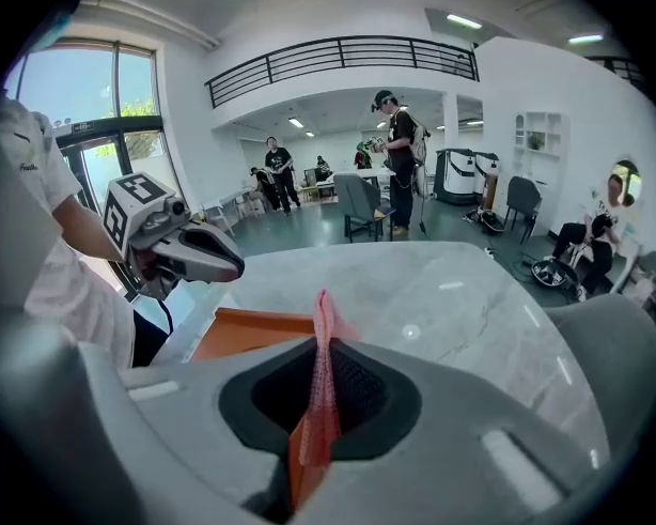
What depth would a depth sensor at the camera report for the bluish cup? I can't spot any bluish cup.
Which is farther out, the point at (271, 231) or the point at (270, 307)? The point at (271, 231).
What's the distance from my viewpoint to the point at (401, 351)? 0.173m.
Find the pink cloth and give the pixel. (321, 342)
